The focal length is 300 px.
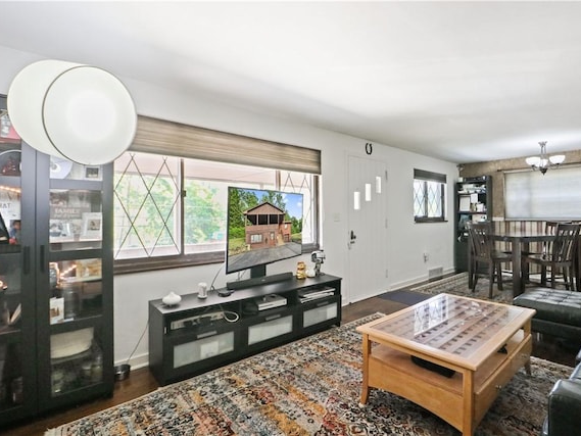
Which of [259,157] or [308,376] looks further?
[259,157]

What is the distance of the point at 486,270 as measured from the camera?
529 centimetres

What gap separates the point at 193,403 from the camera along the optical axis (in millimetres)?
1913

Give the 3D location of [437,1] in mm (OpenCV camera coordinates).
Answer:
(728, -1069, 1465)

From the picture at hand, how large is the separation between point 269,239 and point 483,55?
220 centimetres

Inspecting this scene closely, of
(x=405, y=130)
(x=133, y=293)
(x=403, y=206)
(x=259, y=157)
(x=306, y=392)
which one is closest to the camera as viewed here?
(x=306, y=392)

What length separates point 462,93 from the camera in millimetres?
2612

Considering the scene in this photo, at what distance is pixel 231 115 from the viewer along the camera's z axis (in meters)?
2.95

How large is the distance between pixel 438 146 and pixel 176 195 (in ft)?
13.2

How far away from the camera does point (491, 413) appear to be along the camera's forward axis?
67.9 inches

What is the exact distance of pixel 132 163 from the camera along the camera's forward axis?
8.31 ft

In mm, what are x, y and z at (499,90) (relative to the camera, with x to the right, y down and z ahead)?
(1813, -1104, 2546)

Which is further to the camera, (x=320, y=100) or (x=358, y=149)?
(x=358, y=149)

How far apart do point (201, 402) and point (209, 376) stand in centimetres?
31

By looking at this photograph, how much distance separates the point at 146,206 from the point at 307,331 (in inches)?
72.8

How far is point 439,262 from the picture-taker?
226 inches

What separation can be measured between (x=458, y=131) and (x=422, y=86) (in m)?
1.74

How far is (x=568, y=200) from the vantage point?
5.01m

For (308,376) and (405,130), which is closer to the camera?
(308,376)

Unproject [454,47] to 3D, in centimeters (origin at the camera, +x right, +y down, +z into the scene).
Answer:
(105, -108, 188)

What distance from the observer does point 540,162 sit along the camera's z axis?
435cm

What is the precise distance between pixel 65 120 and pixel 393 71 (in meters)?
2.06

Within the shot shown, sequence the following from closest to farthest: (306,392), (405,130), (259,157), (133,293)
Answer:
1. (306,392)
2. (133,293)
3. (259,157)
4. (405,130)
